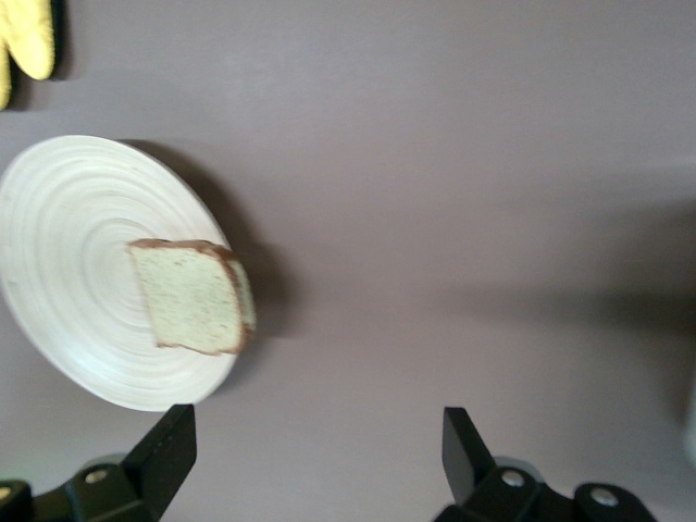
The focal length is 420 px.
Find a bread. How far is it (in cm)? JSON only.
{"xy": [194, 283], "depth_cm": 39.0}
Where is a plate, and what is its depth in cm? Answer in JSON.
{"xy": [81, 196], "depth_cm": 42.9}
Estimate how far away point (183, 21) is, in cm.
36.2
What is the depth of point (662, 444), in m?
0.369
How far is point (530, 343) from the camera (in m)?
0.372
